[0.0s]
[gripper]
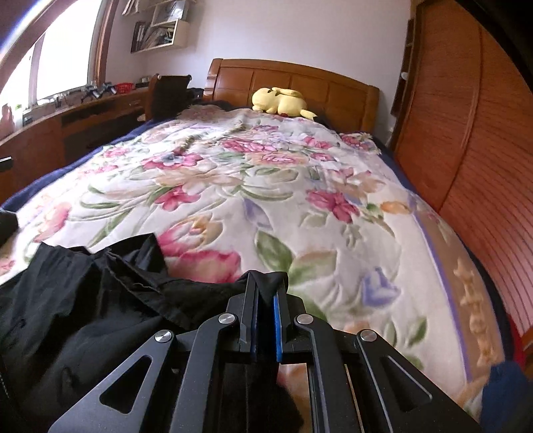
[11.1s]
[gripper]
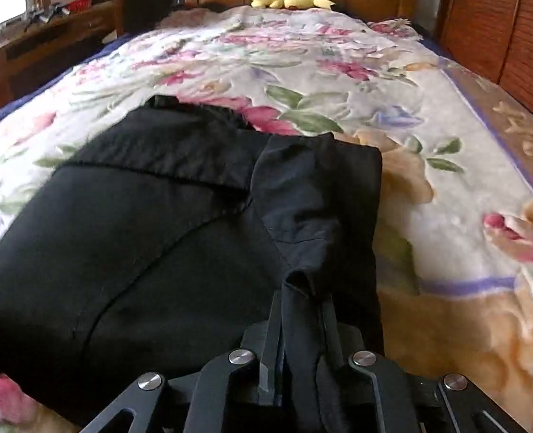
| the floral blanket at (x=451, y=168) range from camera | 0.31 m |
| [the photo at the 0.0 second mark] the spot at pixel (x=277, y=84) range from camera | 1.41 m |
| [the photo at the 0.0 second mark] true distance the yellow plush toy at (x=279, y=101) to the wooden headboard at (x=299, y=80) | 0.32 m |
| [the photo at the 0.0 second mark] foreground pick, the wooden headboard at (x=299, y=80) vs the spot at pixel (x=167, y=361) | the spot at pixel (x=167, y=361) |
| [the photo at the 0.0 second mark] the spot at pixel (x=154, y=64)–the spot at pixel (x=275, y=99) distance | 1.40 m |
